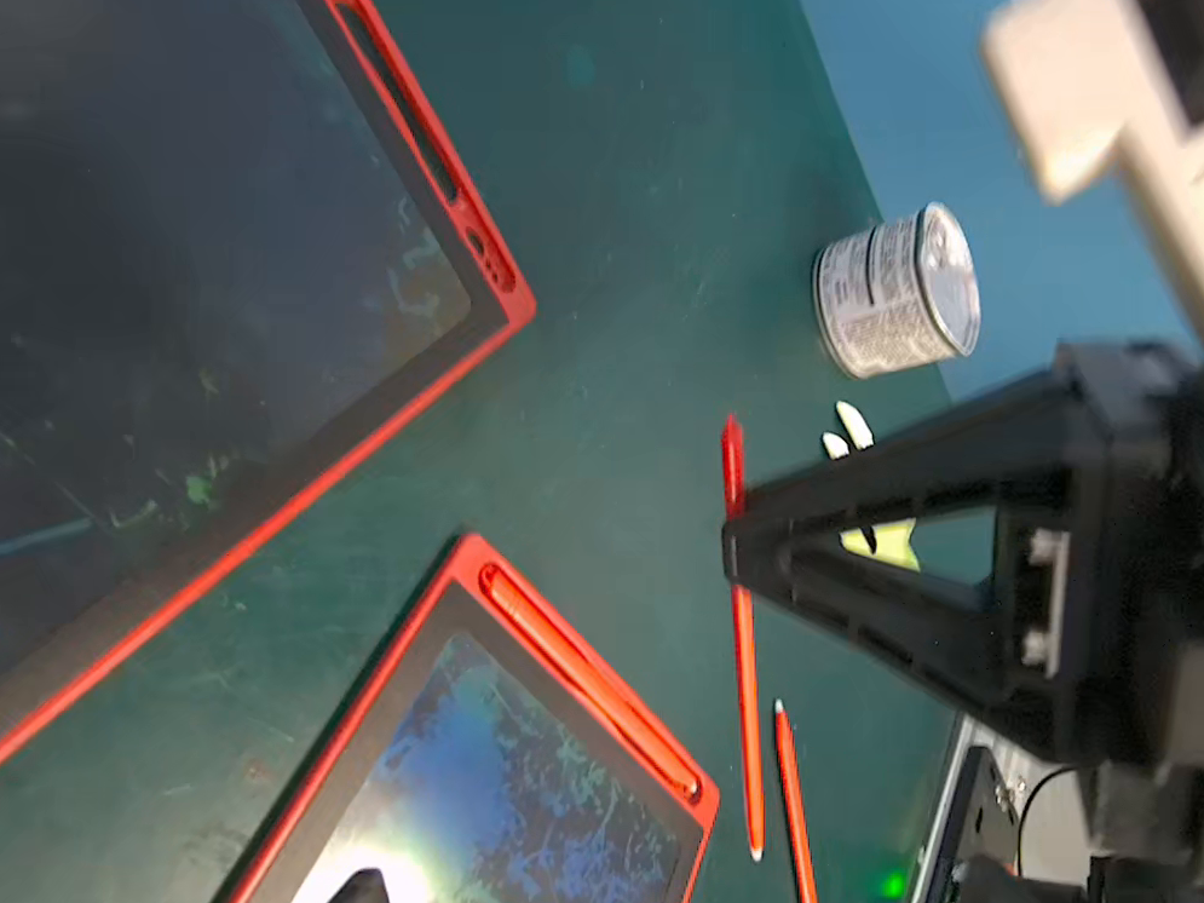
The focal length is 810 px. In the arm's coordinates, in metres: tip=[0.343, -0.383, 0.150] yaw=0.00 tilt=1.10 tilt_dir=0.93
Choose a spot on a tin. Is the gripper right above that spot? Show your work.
Tin: at (897, 293)
Where the gripper would land: (216, 794)
Offset right in the image ≈ 0.259 m
Offset up in the image ≈ 0.191 m
Image right, in the arm's axes = (cos(yaw), sin(yaw)) = (cos(0.00), sin(0.00)) = (1.000, 0.000)
Image up, in the arm's axes = (-sin(yaw), cos(yaw)) = (0.000, 1.000)
Move = offset right · image right + offset up · image up = 0.259 · (1.000, 0.000) + 0.191 · (0.000, 1.000) = (0.259, 0.191) m
Target = tip + move = (0.343, -0.383) + (0.259, 0.191) = (0.602, -0.192) m
Distance to move = √(0.259² + 0.191²) = 0.322 m
Lined up (within 0.02 m)? 0.322 ≥ 0.02, so no
